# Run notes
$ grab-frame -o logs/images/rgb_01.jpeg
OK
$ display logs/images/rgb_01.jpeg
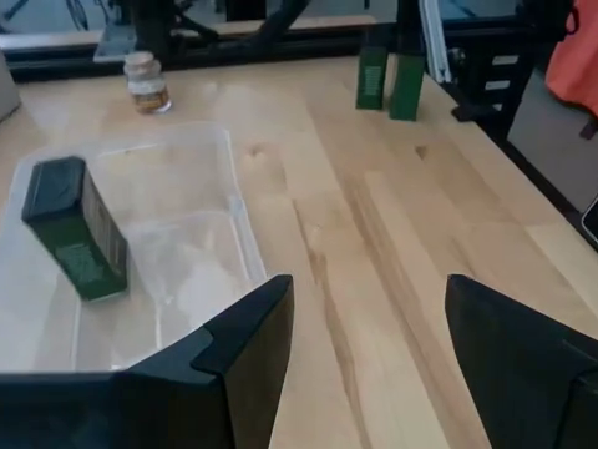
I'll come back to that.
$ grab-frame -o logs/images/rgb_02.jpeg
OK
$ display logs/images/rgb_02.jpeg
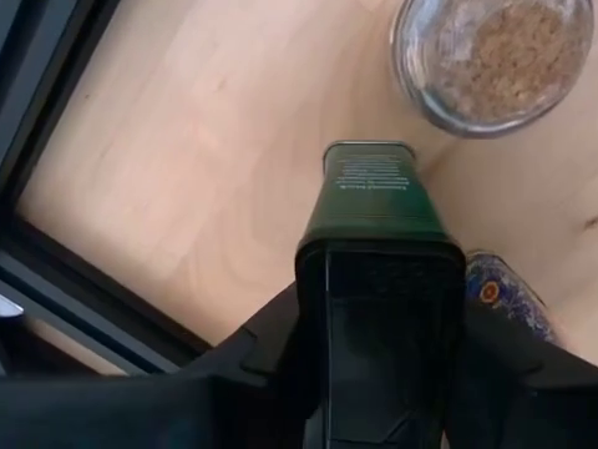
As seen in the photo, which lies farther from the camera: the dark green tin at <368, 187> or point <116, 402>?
The dark green tin at <368, 187>.
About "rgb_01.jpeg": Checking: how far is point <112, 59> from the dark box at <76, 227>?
394 mm.
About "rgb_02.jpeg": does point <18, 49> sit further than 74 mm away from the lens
Yes.
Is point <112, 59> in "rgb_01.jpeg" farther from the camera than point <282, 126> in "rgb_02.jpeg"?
Yes.
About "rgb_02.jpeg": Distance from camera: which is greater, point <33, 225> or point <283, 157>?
Point <33, 225>.
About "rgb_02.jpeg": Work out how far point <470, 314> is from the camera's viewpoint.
77 mm.
